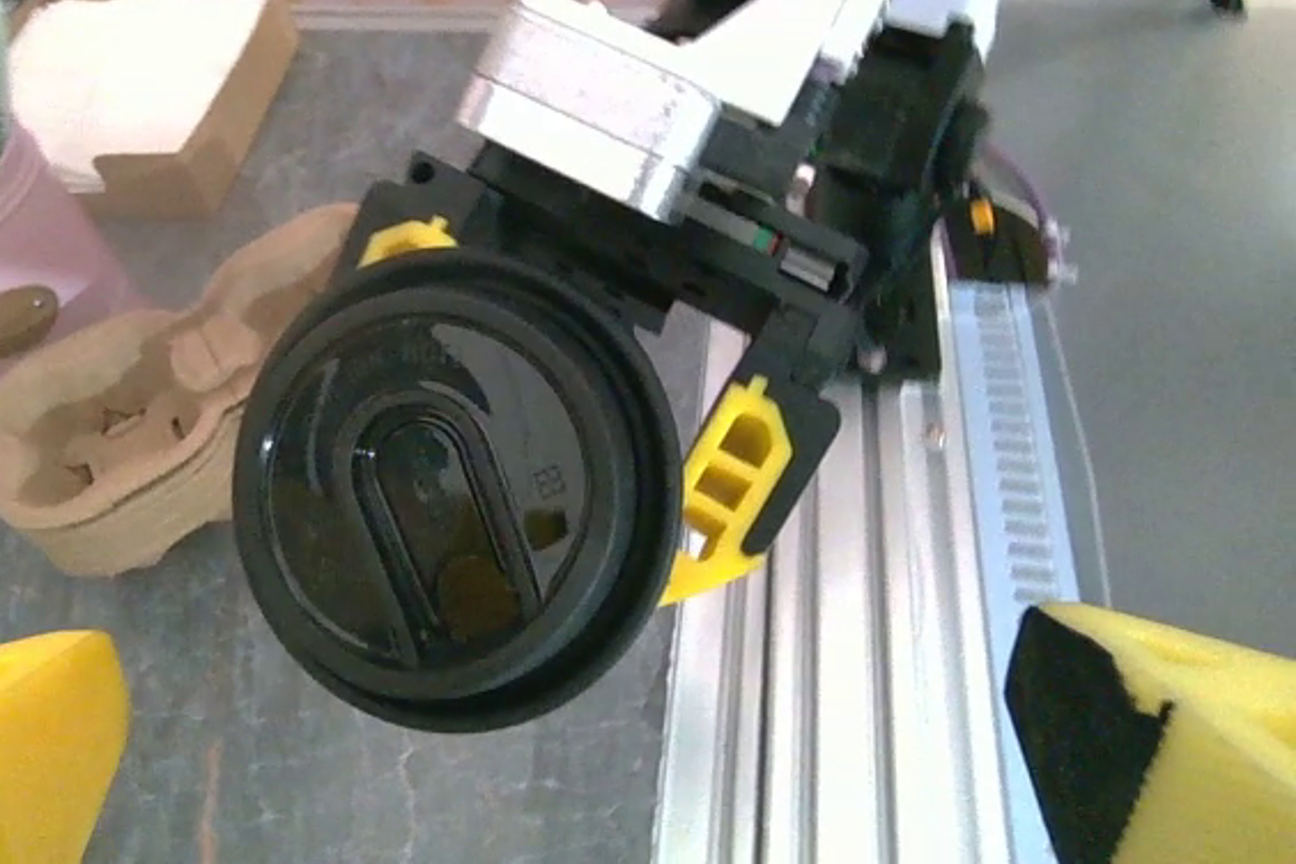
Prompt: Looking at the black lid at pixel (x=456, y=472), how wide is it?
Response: 8.1cm

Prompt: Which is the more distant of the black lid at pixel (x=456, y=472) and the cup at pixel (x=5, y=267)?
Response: the cup

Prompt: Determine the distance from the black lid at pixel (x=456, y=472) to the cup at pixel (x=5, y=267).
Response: 36.9cm

